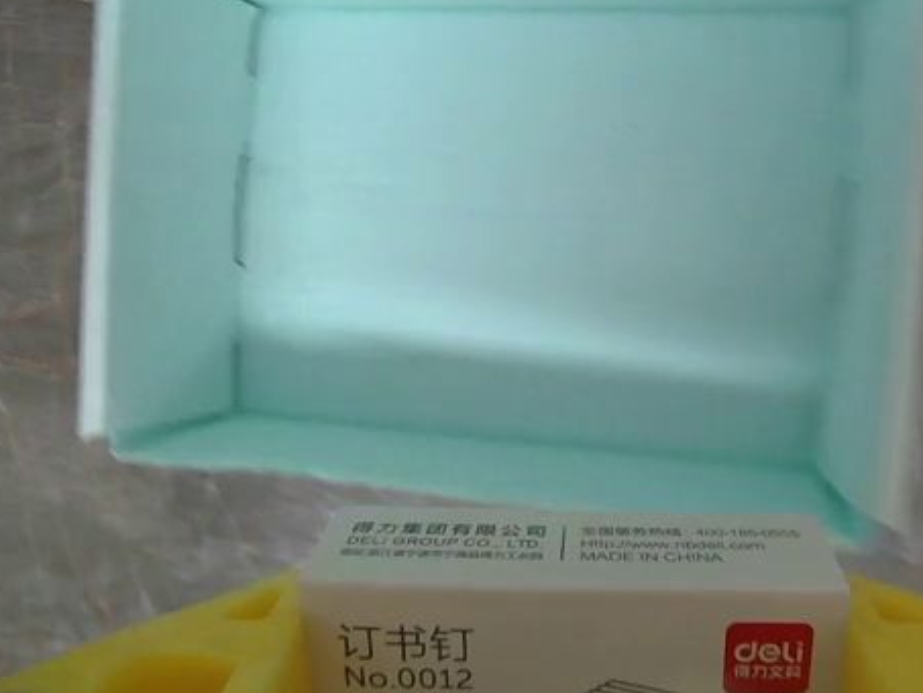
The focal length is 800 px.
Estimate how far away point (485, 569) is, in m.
0.07
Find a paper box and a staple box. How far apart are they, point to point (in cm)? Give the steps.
Paper box: at (532, 194), depth ≈ 18.0 cm
Staple box: at (579, 643), depth ≈ 7.1 cm
Offset across the image ≈ 5.7 cm
Depth offset = 18.0 − 7.1 = 10.9 cm
Distance = √(offset across the image² + depth offset²) = √(5.7² + 10.9²) = 12.3 cm
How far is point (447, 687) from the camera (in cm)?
7.3
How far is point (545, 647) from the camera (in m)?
0.07
